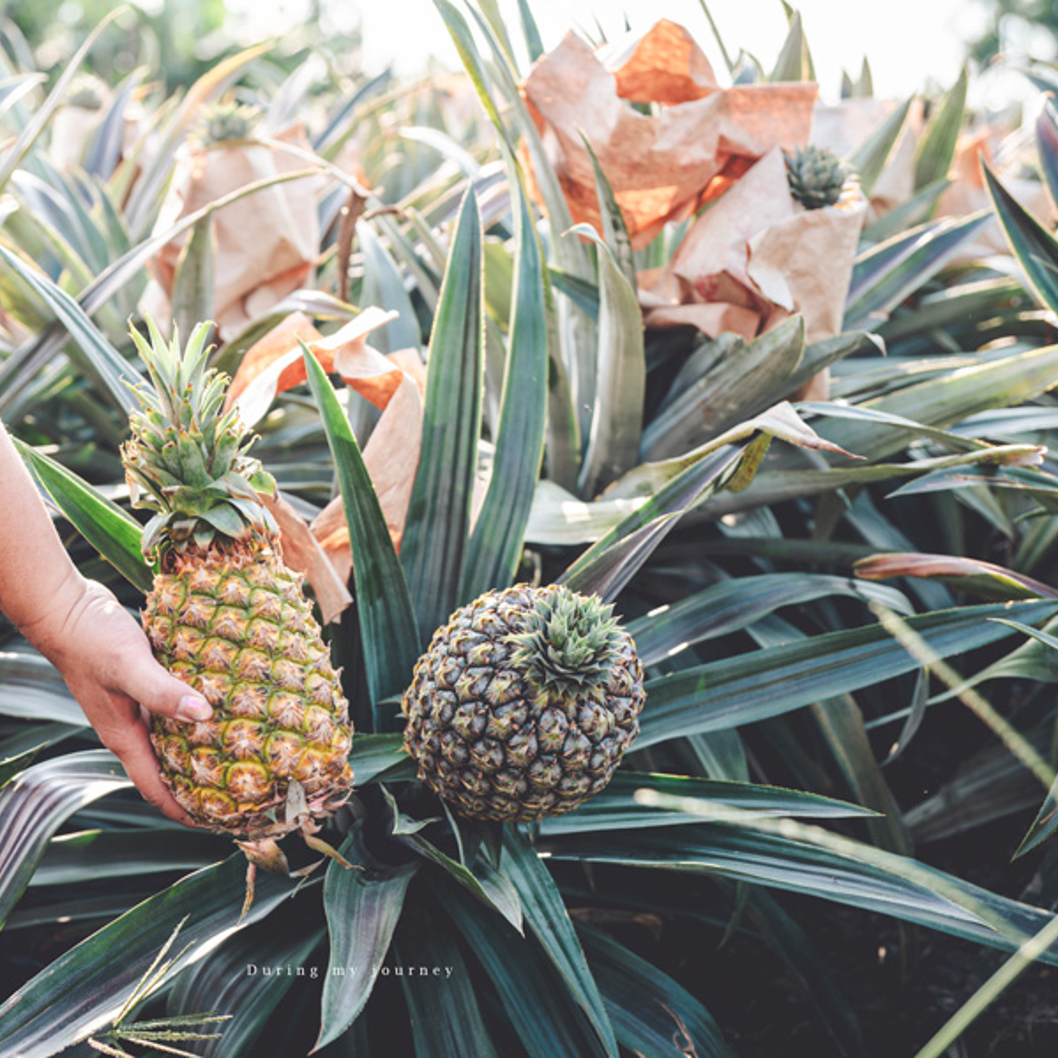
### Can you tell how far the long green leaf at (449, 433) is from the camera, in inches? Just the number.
30.4

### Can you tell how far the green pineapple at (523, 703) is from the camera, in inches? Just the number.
24.1

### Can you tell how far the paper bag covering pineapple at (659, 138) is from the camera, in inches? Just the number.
37.0

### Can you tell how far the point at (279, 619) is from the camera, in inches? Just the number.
24.2

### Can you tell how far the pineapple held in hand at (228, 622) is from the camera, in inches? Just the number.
23.8

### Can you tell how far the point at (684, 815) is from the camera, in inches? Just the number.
26.2

